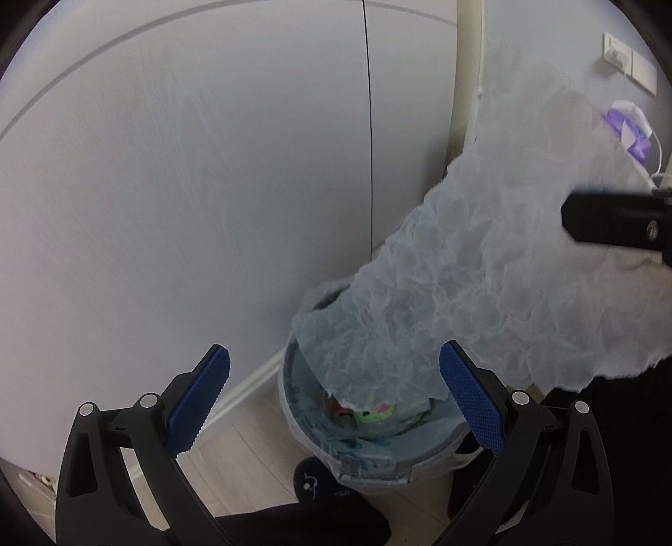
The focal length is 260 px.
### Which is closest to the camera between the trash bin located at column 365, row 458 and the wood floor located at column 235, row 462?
It's the trash bin.

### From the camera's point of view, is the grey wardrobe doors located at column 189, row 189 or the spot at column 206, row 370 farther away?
The grey wardrobe doors located at column 189, row 189 lies farther out.

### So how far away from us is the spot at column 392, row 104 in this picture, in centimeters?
About 37.4cm.

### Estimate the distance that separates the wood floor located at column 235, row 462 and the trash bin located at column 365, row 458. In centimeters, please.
I get 42.2cm.

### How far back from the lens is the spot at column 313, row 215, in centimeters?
It's about 36.9cm away.

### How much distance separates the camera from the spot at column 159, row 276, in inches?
Close to 9.3in.

